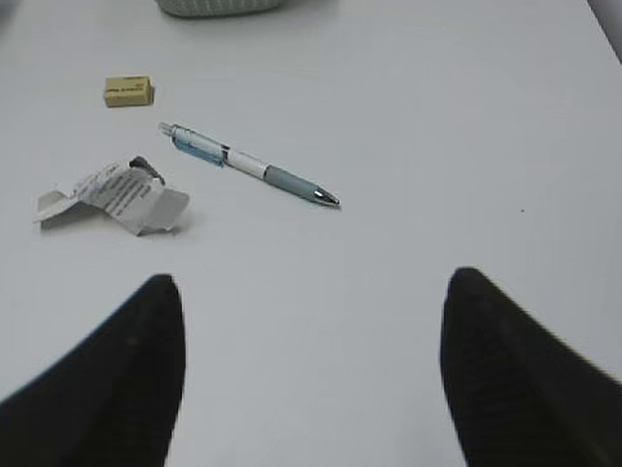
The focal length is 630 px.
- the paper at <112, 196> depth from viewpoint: 396mm
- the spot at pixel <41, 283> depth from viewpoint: 395mm
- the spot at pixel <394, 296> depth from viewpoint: 382mm
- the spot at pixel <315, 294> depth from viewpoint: 384mm
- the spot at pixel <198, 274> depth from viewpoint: 395mm
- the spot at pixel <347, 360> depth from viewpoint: 361mm
